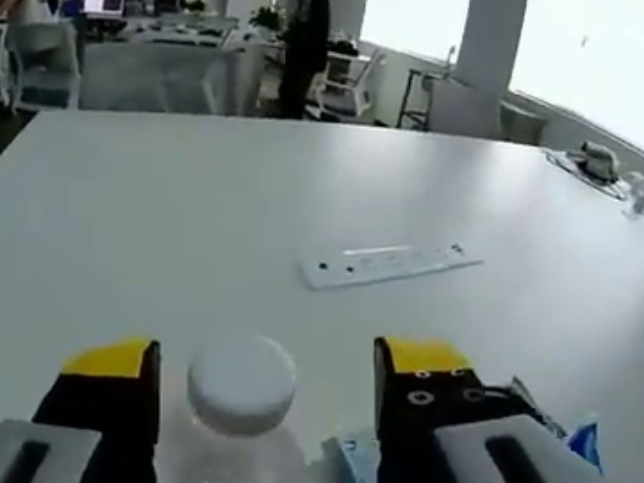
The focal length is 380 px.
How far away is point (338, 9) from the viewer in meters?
4.382

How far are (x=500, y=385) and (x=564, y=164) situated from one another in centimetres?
131.9

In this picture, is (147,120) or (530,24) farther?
(530,24)

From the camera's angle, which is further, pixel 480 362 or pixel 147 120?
pixel 147 120

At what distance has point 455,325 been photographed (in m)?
0.409

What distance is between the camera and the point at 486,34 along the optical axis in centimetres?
257.3

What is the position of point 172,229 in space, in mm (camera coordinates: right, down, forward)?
(-184, -12, 439)

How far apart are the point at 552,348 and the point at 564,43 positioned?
265.3 cm

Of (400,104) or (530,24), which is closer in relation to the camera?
(530,24)

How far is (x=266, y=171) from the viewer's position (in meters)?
0.641

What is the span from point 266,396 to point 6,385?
263mm

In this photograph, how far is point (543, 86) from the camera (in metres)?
2.283

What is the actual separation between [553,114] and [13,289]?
2.903 meters

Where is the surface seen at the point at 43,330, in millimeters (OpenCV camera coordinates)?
(-238, 92, 261)

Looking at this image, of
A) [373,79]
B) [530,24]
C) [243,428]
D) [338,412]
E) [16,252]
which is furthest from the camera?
[373,79]

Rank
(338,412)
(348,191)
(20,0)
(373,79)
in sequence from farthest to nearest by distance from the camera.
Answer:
1. (373,79)
2. (20,0)
3. (348,191)
4. (338,412)

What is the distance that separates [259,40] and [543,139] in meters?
2.457

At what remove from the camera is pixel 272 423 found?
0.322 ft

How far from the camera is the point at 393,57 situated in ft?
11.771

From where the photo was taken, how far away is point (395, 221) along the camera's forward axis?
1.924ft

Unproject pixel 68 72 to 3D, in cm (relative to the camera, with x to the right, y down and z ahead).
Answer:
(-142.5, -91.9, 161.4)

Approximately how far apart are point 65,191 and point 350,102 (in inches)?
102.24

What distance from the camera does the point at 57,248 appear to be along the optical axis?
34.9 centimetres
